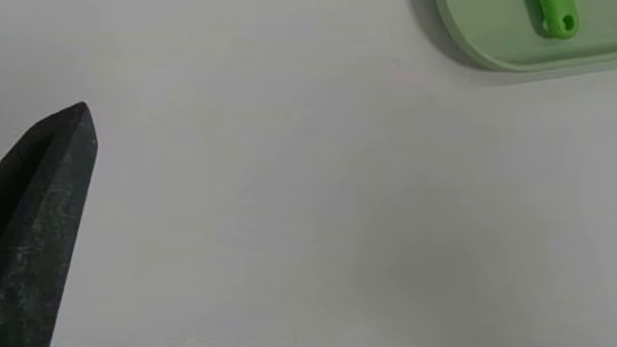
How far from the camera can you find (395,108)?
0.30 metres

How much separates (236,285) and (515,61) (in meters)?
0.15

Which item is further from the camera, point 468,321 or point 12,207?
point 468,321

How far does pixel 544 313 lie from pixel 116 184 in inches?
7.08

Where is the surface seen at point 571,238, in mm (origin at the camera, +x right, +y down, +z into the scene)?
(111, 27, 318)

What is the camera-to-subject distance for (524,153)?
31.3 centimetres

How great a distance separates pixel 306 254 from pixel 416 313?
1.99 inches

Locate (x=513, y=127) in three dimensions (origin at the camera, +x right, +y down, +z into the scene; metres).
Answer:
(0.085, -0.019, 0.312)

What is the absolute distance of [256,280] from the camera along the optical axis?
27.6 cm

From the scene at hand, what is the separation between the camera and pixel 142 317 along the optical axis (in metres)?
0.26

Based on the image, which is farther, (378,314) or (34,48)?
(378,314)

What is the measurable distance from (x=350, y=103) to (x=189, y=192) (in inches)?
2.80

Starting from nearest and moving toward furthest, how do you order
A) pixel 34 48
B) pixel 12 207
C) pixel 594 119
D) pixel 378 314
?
pixel 12 207, pixel 34 48, pixel 378 314, pixel 594 119

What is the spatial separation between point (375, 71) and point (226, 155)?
6.8cm

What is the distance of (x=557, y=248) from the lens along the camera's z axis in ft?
1.03

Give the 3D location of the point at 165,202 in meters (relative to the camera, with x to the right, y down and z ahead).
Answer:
(-0.051, 0.010, 0.268)

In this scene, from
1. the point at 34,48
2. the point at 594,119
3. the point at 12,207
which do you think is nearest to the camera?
the point at 12,207

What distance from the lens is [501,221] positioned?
30.8 cm

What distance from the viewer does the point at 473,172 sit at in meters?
0.30

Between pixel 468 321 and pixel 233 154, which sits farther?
pixel 468 321

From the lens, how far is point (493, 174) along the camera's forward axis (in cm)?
30.8

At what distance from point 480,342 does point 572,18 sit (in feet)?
0.45

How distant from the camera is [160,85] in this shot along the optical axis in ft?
0.88
